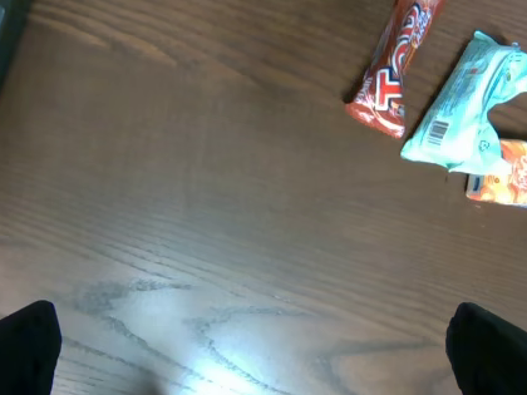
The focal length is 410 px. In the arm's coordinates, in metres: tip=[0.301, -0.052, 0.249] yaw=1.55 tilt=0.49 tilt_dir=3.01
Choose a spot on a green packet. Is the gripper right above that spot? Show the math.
Green packet: at (454, 142)
Spot straight below the gripper: (233, 227)
Offset right in the picture ≈ 0.179 m
Offset up in the picture ≈ 0.075 m
Picture right, in the arm's axes = (cos(yaw), sin(yaw)) = (cos(1.55), sin(1.55)) = (0.021, 1.000)
Picture up, in the arm's axes = (-sin(yaw), cos(yaw)) = (-1.000, 0.021)
Move = offset right × picture right + offset up × picture up = 0.179 × (0.021, 1.000) + 0.075 × (-1.000, 0.021) = (-0.071, 0.181) m
New position = tip + move = (0.301, -0.052) + (-0.071, 0.181) = (0.230, 0.129) m
Distance to move = √((-0.071)² + 0.181²) = 0.194 m
Lined up (within 0.02 m)? 0.194 ≥ 0.02, so no
